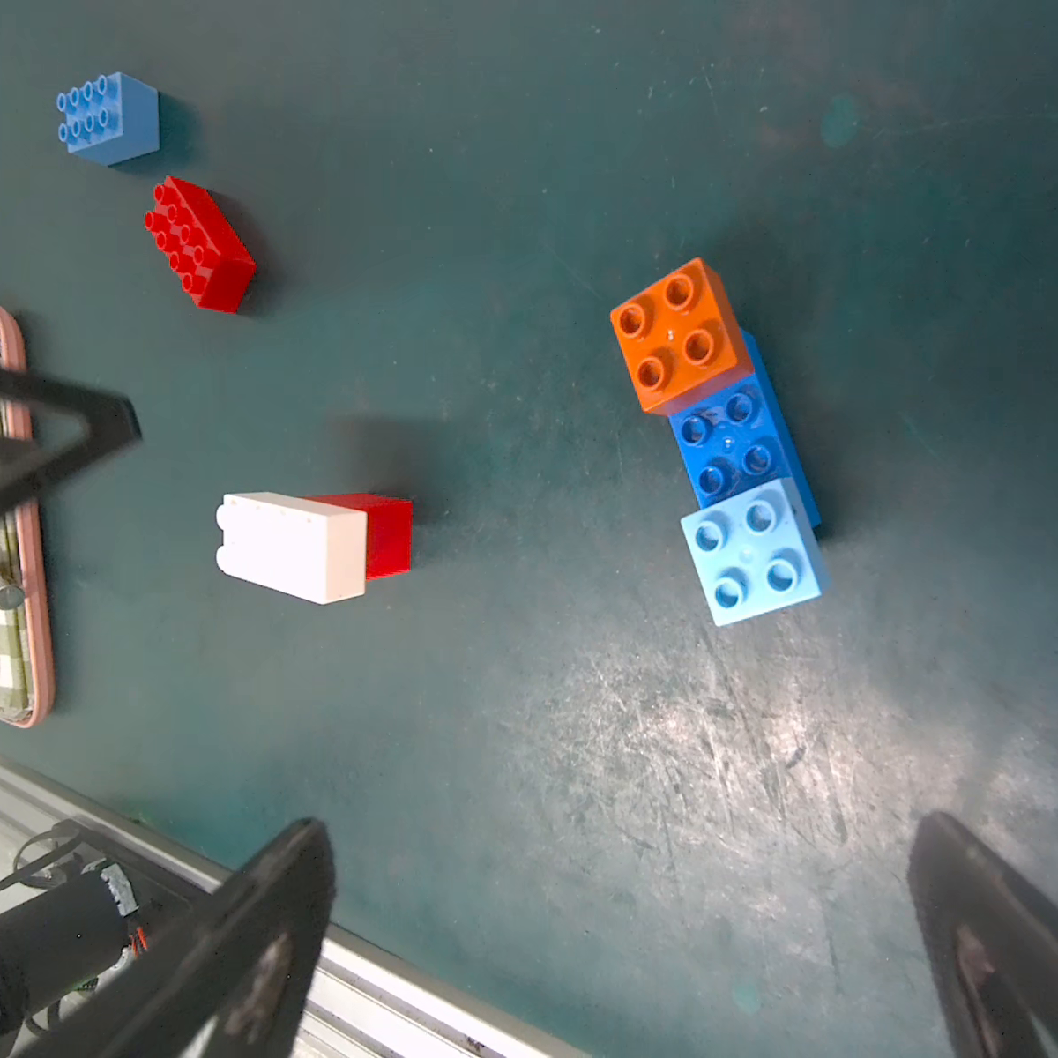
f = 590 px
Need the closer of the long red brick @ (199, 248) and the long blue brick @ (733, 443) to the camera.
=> The nearer one is the long blue brick.
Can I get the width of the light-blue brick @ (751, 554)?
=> About 3.3 cm, judging by the image.
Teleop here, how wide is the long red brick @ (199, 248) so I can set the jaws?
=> About 3.8 cm across.
